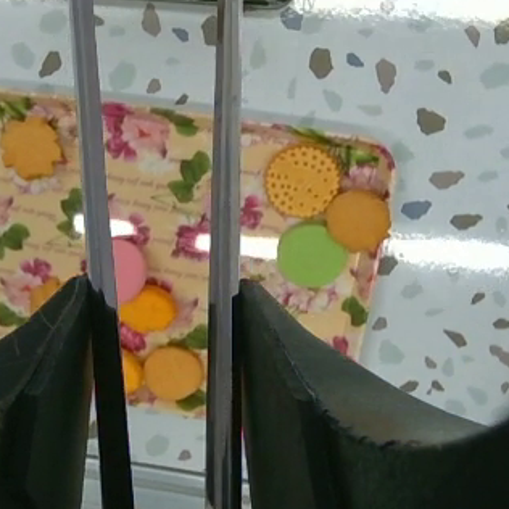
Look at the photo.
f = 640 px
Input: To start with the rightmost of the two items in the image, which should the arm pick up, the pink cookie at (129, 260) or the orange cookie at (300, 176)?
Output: the orange cookie
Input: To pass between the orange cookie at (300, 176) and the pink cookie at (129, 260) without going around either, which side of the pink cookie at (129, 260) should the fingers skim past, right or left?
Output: right
